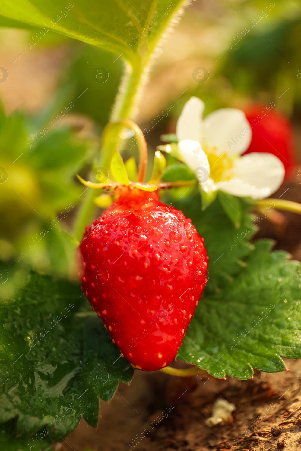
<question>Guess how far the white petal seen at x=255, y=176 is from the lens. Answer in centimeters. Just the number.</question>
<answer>11.5</answer>
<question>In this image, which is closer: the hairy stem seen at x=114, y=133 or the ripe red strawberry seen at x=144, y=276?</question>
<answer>ripe red strawberry</answer>
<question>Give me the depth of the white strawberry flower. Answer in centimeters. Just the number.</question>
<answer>11.9</answer>
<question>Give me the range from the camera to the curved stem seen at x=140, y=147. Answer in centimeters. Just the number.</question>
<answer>10.4</answer>
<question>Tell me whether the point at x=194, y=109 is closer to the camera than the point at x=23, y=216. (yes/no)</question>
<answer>Yes</answer>
